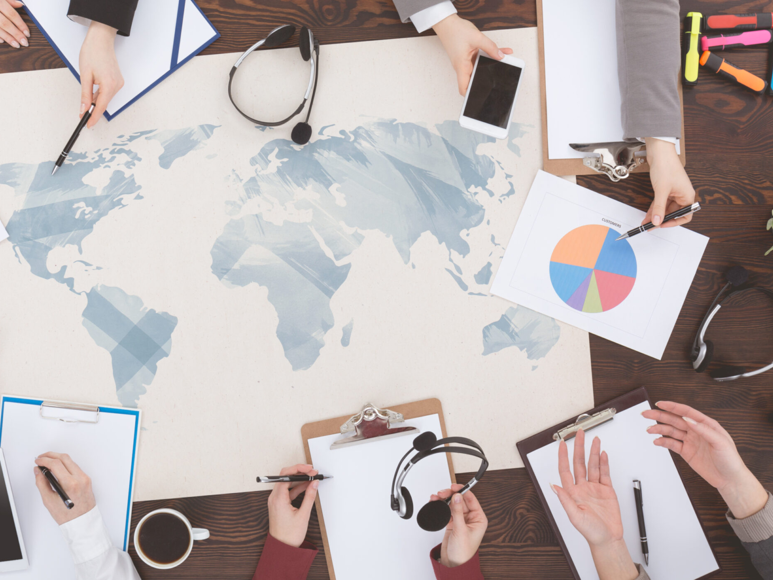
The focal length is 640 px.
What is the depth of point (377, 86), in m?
1.029
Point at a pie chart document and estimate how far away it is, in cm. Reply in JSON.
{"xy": [596, 266], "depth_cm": 102.0}
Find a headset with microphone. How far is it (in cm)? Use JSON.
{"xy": [311, 87], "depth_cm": 99.3}
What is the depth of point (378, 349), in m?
1.027
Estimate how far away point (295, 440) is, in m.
1.024
